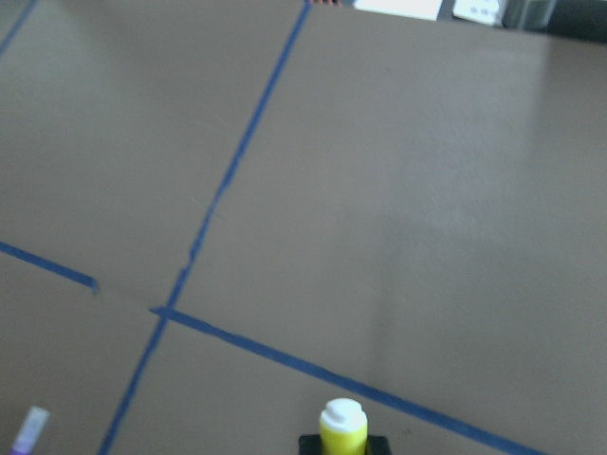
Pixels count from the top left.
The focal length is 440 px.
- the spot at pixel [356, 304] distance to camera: 39.2 centimetres.
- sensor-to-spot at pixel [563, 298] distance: 36.6 centimetres.
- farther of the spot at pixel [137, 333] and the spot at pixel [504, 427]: The spot at pixel [137, 333].
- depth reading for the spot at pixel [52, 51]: 57.1 centimetres.
